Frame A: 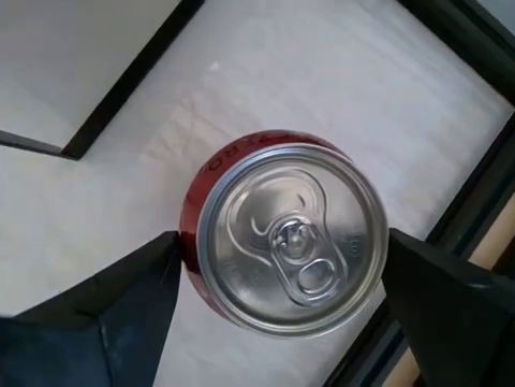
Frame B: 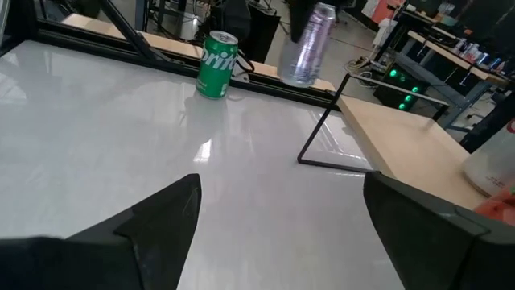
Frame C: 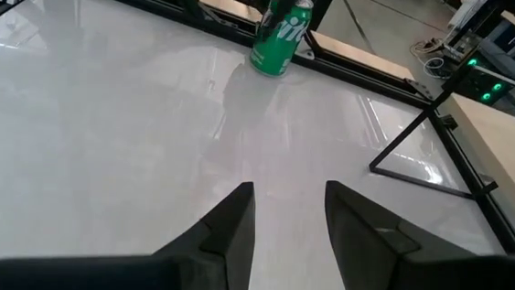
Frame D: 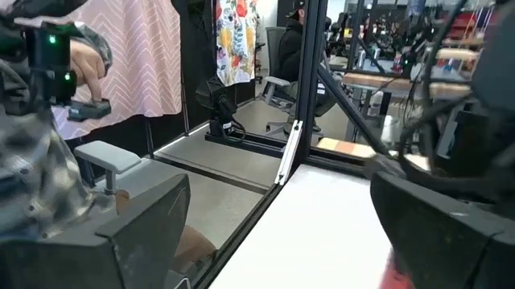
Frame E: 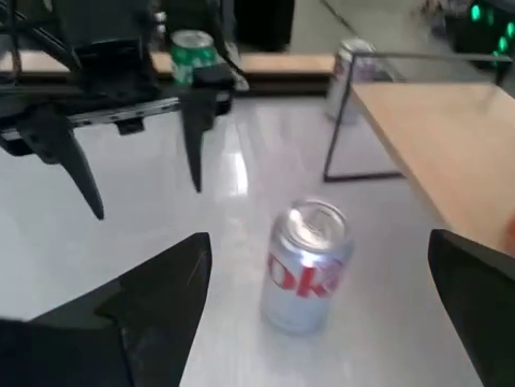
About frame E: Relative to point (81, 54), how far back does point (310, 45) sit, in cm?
~277.1 centimetres.
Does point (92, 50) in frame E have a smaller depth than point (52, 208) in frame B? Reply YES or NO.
YES.
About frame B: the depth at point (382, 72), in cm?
~380.1 centimetres.
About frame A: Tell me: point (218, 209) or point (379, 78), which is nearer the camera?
Point (218, 209).
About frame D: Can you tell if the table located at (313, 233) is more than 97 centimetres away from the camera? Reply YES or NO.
NO.
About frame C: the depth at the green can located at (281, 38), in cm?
~45.5 centimetres.
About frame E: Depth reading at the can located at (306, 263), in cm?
~25.0 centimetres.
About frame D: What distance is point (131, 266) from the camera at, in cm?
~6.6 centimetres.
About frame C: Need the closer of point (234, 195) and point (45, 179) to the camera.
Point (234, 195).
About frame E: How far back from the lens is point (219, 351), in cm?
~31.0 centimetres.
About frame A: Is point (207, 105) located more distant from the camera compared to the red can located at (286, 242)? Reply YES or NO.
YES.
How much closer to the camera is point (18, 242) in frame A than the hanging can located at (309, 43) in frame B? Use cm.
19.0 centimetres.
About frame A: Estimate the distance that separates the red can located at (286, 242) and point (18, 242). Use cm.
~18.1 centimetres.
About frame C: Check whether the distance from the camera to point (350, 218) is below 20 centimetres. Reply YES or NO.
YES.
